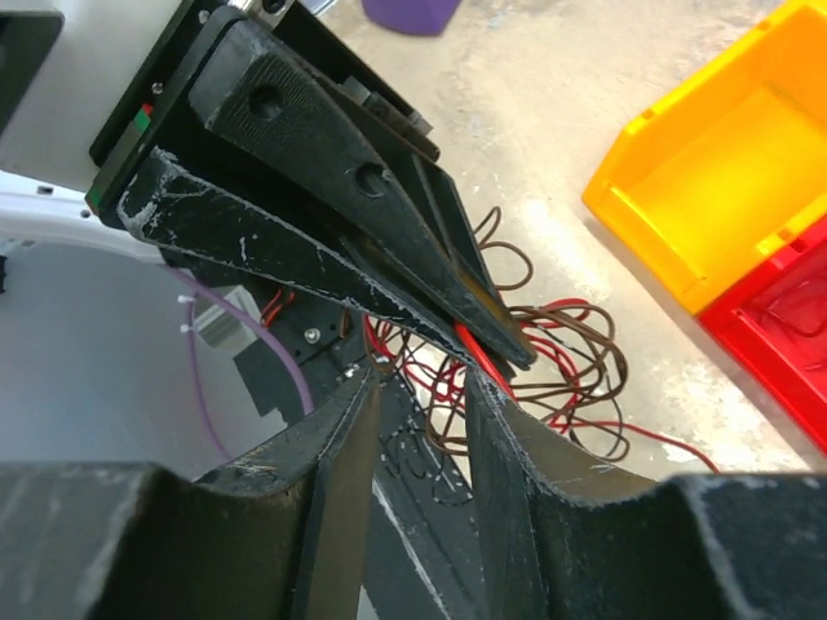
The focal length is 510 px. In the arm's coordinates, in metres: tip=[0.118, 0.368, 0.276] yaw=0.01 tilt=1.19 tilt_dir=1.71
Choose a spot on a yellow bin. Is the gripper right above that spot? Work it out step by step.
Yellow bin: pixel (711, 181)
Going straight down, the gripper lands at: (529, 434)
Gap right in the picture ≈ 0.150 m
Gap up in the picture ≈ 0.184 m
Picture right, in the arm's axes = (cos(yaw), sin(yaw)) = (cos(0.01), sin(0.01)) = (1.000, 0.010)
Picture up, in the arm's axes = (-sin(yaw), cos(yaw)) = (-0.010, 1.000)
Move = gap right * picture right + gap up * picture up = 0.150 * (1.000, 0.010) + 0.184 * (-0.010, 1.000) = (0.148, 0.185) m
Goal = tip + move = (0.118, 0.368) + (0.148, 0.185) = (0.266, 0.553) m
Length of the move = sqrt(0.148^2 + 0.185^2) = 0.237 m
Lined up (within 0.02 m)? 0.237 >= 0.02, so no
